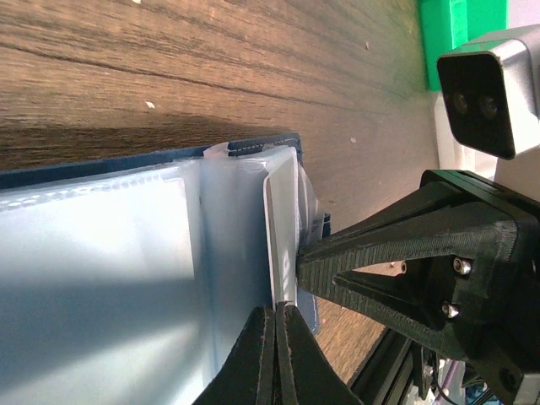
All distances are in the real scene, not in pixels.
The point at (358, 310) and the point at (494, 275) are 53 millimetres apart.
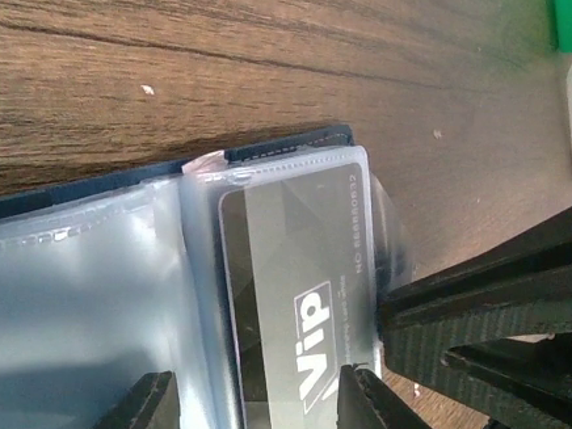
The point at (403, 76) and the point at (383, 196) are 50 millimetres apart.
